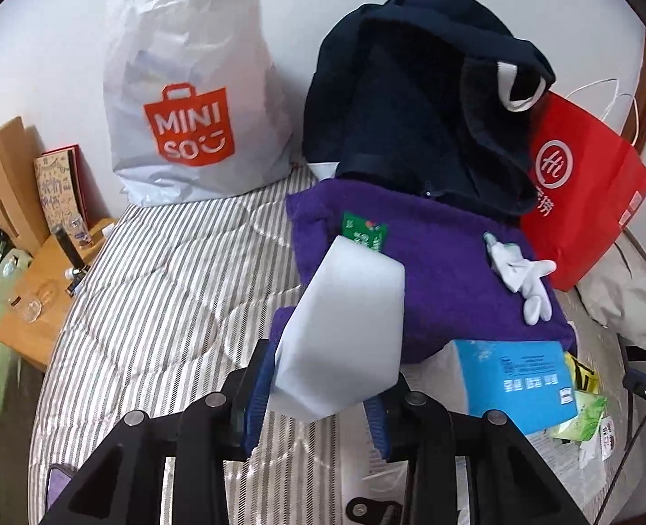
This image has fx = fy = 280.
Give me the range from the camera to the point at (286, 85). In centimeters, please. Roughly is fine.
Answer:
37
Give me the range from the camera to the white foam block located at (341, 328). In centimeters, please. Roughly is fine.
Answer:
8
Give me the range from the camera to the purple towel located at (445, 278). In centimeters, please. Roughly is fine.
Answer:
30
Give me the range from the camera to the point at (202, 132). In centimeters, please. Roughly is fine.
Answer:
24
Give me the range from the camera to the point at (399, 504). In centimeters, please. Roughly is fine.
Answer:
14
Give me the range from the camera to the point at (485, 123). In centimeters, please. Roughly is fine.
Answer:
31
